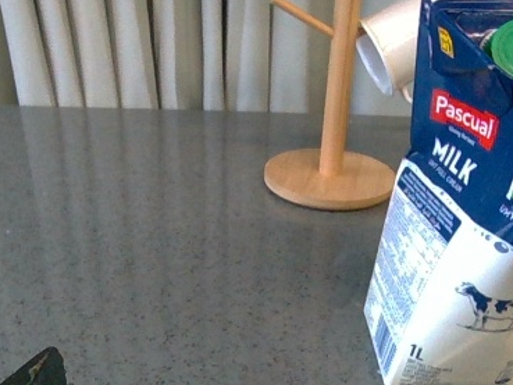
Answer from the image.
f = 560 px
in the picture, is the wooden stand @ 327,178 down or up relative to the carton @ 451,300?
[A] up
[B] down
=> A
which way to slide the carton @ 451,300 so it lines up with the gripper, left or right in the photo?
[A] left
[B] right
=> A
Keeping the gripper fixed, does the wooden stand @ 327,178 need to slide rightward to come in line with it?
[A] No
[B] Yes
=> A
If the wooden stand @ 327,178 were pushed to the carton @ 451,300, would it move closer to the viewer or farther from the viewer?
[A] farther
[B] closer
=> B
